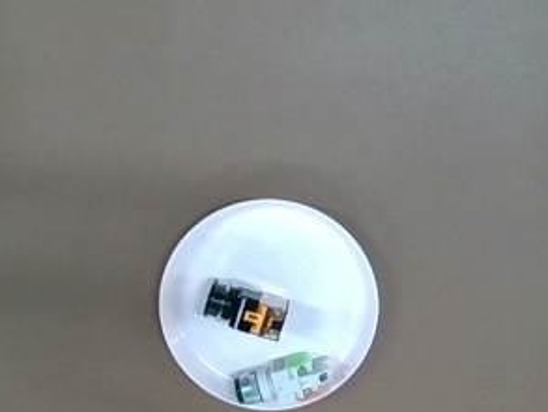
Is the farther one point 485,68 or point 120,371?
point 120,371

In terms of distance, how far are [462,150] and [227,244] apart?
0.688 feet

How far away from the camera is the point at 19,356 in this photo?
2.089ft

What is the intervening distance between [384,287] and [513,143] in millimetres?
160

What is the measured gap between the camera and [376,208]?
0.61 metres

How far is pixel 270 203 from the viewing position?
23.41 inches

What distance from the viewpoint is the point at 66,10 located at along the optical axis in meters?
0.59

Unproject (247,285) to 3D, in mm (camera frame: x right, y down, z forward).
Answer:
(-22, 68, 614)

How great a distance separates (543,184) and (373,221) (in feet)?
0.47

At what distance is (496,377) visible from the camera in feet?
2.05

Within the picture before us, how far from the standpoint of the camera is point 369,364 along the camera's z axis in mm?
628

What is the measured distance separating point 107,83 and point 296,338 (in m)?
0.26

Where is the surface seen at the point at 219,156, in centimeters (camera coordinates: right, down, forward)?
(-4.5, -4.0, 60.6)

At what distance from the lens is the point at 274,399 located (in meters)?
0.62

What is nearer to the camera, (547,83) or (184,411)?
(547,83)

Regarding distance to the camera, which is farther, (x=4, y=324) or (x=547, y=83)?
(x=4, y=324)

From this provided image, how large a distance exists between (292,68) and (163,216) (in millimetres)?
163

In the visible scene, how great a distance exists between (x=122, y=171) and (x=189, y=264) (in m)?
0.10

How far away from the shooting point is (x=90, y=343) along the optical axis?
63.3 cm

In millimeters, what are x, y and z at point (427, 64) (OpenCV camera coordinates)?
(124, -113, 589)

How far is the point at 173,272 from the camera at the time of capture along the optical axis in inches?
23.90
